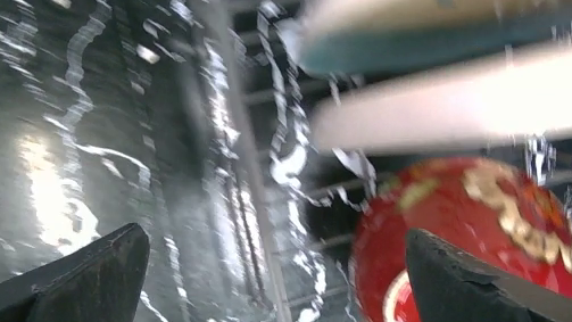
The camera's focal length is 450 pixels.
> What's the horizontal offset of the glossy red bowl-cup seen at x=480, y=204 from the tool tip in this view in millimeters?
Right 87 mm
